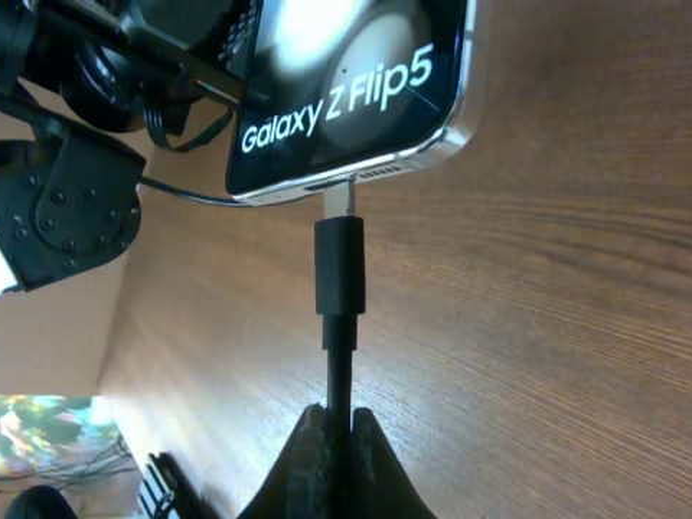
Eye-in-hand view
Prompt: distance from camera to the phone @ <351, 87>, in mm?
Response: Close to 90 mm.

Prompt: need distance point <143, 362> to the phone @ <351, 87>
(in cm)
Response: Roughly 70.2 cm.

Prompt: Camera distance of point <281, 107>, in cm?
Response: Estimated at 10.5 cm.

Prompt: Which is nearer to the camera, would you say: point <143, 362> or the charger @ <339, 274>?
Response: Looks like the charger @ <339, 274>.

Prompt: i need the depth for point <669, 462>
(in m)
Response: Roughly 0.197 m.

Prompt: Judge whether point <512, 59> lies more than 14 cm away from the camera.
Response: yes

